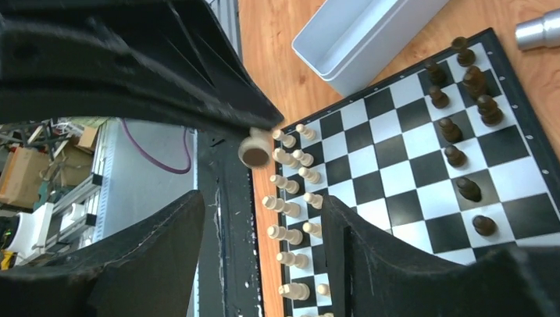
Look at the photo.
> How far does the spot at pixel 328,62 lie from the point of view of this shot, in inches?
That's 18.9 in.
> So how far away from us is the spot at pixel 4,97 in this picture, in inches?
About 4.7 in from the camera.
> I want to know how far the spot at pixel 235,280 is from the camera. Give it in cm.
It's about 45.9 cm away.
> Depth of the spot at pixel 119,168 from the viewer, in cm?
Estimated at 81.9 cm.
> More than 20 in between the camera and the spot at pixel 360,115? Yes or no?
No.
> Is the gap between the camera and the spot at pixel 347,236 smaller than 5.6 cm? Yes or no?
No.
